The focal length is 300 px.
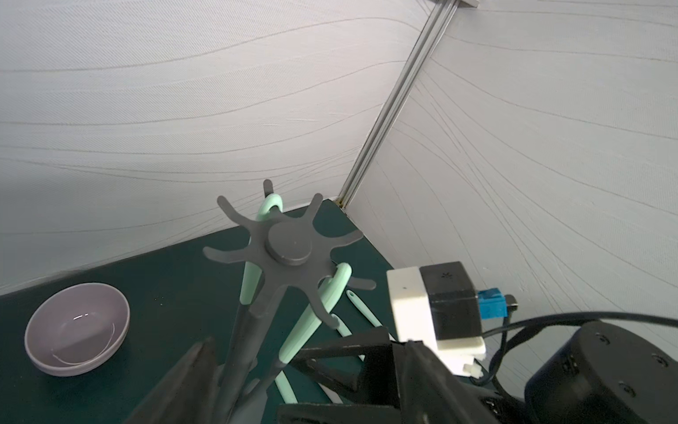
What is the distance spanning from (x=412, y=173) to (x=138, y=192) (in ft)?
1.987

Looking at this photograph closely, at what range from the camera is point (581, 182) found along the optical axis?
561 mm

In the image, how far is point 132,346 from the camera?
438mm

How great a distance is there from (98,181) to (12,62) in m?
0.176

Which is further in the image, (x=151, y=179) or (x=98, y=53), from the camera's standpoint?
(x=151, y=179)

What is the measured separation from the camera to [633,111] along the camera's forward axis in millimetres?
499

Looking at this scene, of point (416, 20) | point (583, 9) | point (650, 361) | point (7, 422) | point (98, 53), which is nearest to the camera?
point (650, 361)

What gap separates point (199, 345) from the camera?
0.293 ft

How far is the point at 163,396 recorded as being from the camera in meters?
0.069

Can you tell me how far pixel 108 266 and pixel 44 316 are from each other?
140 mm

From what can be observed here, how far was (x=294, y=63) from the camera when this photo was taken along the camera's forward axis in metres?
0.494

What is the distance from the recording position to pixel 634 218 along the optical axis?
52.8 centimetres

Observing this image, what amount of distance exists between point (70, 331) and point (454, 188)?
29.39 inches

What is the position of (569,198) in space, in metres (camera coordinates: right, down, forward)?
(0.407, -0.026, 0.577)

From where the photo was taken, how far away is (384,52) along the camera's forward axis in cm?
62.3

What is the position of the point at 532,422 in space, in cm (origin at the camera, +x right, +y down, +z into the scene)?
(10.5, 10.8, 18.4)

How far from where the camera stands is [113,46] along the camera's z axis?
0.310m

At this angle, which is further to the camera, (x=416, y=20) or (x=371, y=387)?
(x=416, y=20)

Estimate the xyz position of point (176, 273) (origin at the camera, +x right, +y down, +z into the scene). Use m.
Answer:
(-0.312, 0.109, 0.545)

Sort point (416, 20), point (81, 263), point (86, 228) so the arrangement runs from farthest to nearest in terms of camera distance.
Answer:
point (416, 20) > point (81, 263) > point (86, 228)

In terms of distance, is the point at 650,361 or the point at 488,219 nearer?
the point at 650,361

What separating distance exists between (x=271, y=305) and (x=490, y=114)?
61.7 cm

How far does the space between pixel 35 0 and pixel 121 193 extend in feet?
0.858
